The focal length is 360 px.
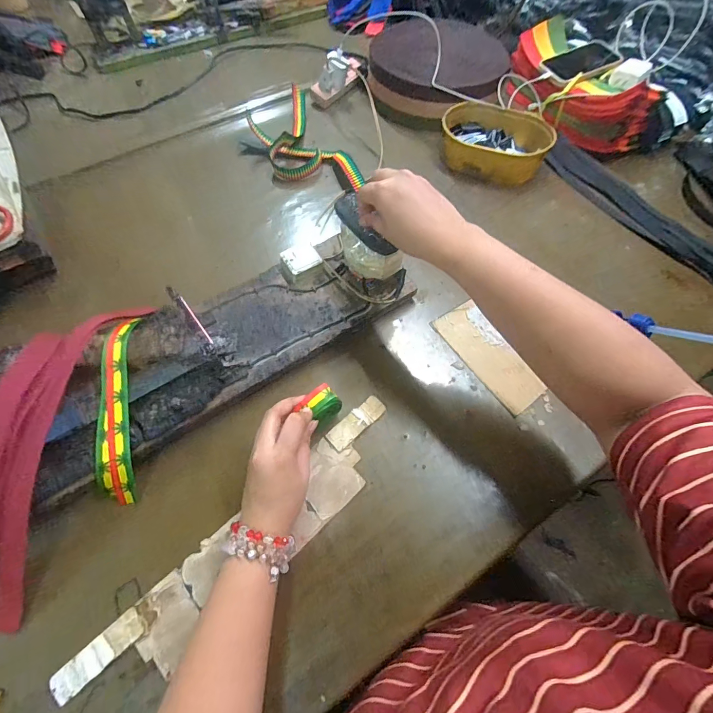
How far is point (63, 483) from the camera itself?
37.0cm

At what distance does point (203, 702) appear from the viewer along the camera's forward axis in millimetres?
268

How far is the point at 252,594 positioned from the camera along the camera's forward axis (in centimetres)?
31.2

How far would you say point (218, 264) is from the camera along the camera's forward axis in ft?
1.849

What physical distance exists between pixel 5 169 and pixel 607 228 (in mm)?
934

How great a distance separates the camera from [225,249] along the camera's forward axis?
0.576 m

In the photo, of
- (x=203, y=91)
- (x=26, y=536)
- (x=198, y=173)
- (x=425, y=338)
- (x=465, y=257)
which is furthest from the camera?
(x=203, y=91)

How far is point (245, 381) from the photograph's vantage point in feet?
1.413

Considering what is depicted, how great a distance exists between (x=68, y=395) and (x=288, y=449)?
245 mm

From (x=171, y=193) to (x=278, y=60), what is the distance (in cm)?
44.0

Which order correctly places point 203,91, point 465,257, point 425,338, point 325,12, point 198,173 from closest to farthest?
point 465,257, point 425,338, point 198,173, point 203,91, point 325,12

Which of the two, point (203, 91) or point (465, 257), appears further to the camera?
point (203, 91)

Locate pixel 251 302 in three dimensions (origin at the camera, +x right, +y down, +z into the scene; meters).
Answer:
(-0.140, -0.072, 0.483)

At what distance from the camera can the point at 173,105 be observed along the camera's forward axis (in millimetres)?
718

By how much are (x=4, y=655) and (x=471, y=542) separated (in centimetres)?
45.6

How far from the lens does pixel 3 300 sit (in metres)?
0.489

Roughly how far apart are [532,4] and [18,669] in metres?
1.310

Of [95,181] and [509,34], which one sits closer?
[95,181]

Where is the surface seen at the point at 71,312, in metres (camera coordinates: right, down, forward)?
(-0.414, -0.065, 0.526)

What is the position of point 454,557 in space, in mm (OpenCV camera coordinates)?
(103, 209, 378)

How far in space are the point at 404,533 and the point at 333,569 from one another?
82mm

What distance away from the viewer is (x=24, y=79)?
73.7 centimetres

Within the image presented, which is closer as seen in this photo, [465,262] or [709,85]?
[465,262]
